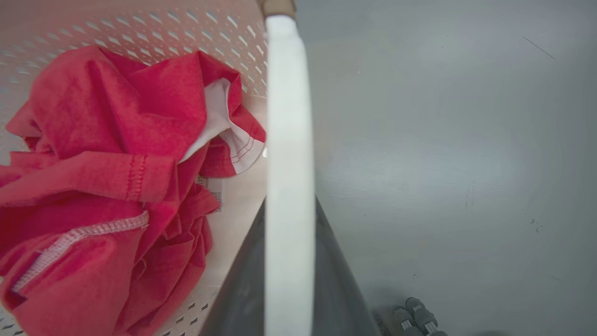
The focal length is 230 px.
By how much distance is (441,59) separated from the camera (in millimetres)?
254
